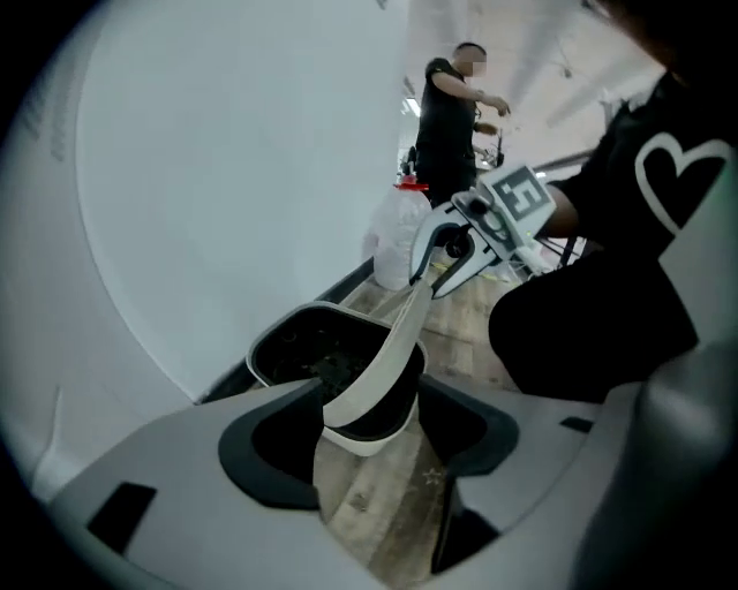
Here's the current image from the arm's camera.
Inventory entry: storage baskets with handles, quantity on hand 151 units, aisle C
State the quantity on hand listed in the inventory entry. 151 units
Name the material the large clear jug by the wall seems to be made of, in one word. Plastic
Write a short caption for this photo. Grippers handling a basket
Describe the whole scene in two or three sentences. A gripper's jaws reach toward a dark-lined container with a pale strap-like handle, which a second white gripper is holding from the other side. A person in black clothing with a white heart outline is close by on the right, and another person in dark clothes stands in the background. A plain pale wall fills the left side, with a clear jug with a red top standing beside it.
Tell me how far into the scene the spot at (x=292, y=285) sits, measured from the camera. It's 48.4 cm away.
